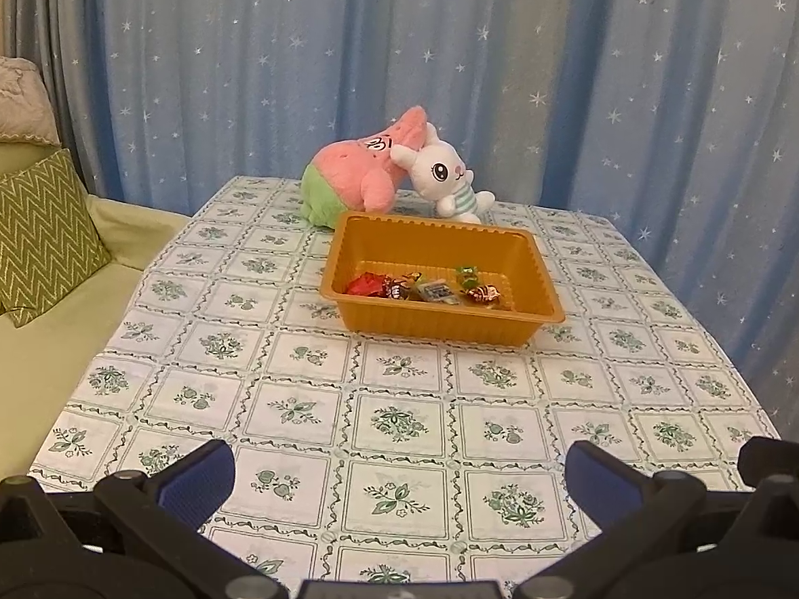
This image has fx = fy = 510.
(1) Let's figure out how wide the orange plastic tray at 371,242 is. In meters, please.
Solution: approx. 0.275m
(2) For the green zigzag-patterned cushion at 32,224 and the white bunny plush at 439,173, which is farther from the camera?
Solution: the green zigzag-patterned cushion
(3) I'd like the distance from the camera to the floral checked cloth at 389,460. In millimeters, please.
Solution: approx. 439mm
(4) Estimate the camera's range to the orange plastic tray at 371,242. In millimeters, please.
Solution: approx. 706mm
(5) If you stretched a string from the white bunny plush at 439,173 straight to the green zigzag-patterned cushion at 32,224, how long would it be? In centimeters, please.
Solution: approx. 102.9cm
